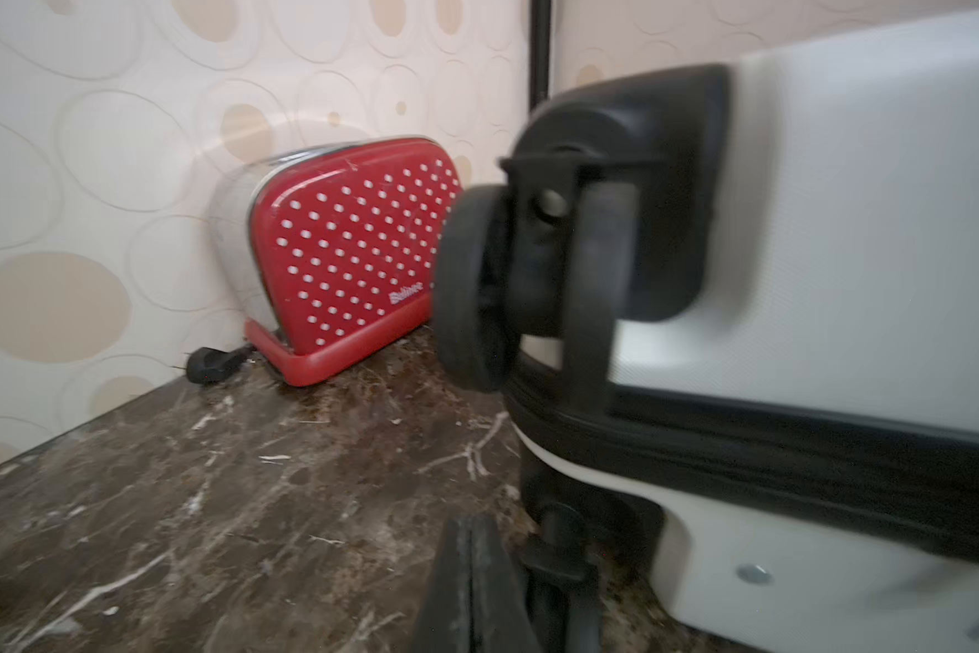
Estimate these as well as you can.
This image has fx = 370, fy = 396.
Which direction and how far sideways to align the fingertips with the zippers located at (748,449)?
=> 8.6 cm right
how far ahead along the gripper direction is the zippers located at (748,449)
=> about 2.3 cm
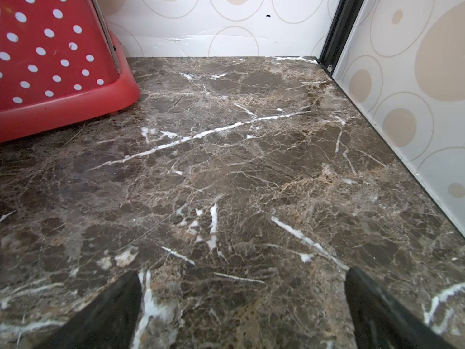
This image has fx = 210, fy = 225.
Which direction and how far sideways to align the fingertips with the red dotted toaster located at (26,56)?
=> 20.3 cm left
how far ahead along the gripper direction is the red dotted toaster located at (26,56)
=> about 14.9 cm
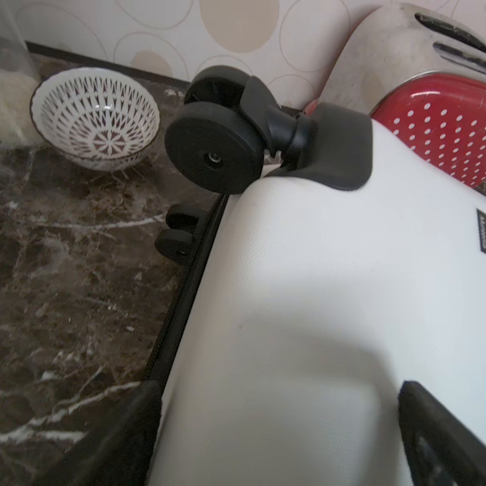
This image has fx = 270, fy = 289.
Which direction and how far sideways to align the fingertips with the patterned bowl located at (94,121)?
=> 21.1 cm left
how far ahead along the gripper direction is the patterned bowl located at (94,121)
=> about 27.6 cm
